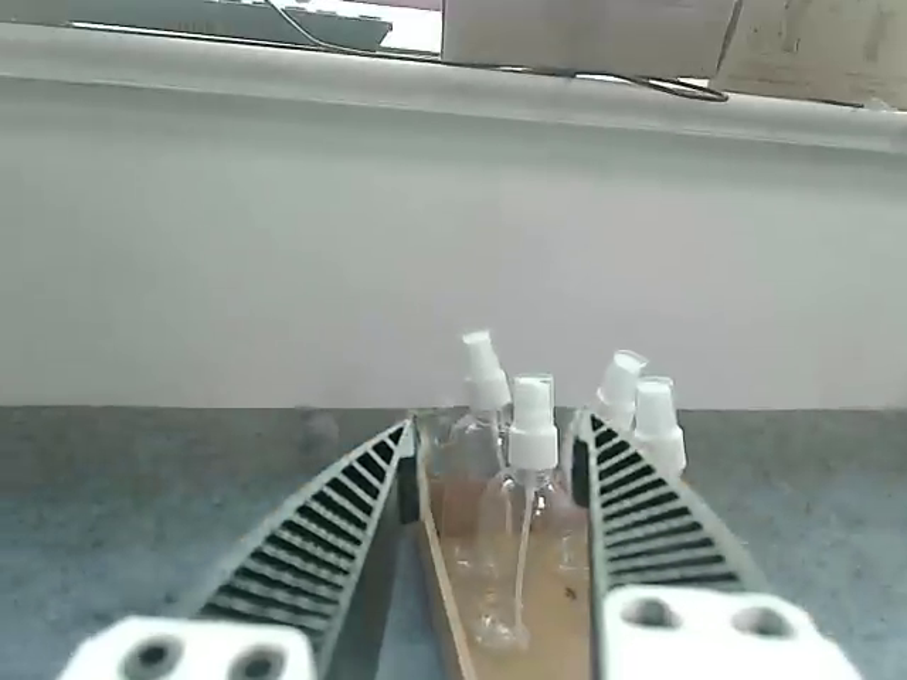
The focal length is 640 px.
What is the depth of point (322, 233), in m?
0.468
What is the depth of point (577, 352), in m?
0.541
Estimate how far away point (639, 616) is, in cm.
7.8
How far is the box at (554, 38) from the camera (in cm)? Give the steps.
Real size ≈ 17.2 cm
Edges: (442, 38), (729, 38)
Size in pixels = 729 - 442 = 287 px
Depth = focal length × real size / size in pixels = 640 × 17.2 / 287 = 38.4 cm
